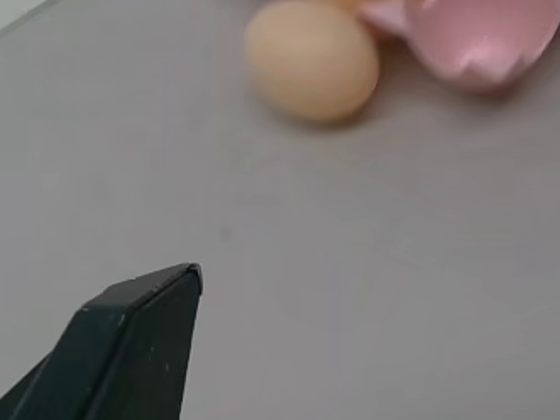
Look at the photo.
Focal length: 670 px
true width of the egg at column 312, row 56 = 4.5 centimetres
